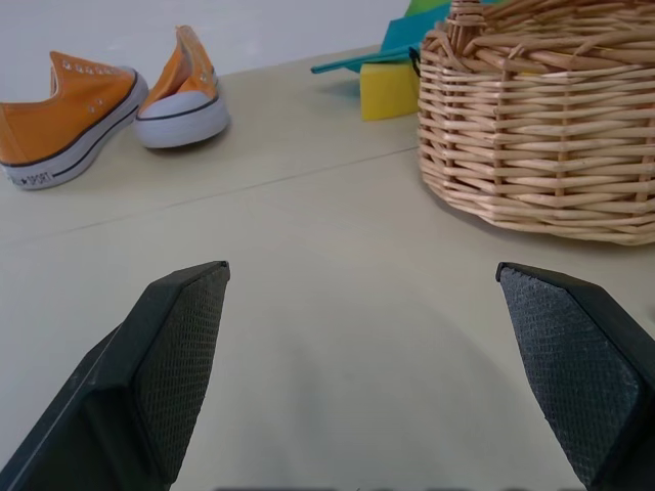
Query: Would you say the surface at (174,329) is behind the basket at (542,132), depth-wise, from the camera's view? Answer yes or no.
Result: No
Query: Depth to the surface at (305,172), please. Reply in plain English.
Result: About 13.4 in.
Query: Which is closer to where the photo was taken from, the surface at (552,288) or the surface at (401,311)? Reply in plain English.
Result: Going with the surface at (552,288).
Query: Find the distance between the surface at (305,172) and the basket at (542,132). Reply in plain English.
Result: It's about 7.4 in.
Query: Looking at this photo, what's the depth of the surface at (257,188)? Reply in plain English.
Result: It's roughly 13.0 in from the lens.
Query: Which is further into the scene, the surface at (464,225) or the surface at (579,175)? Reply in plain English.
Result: The surface at (464,225) is deeper.
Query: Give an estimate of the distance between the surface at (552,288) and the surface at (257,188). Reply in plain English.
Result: Best guess: 10.8 in.
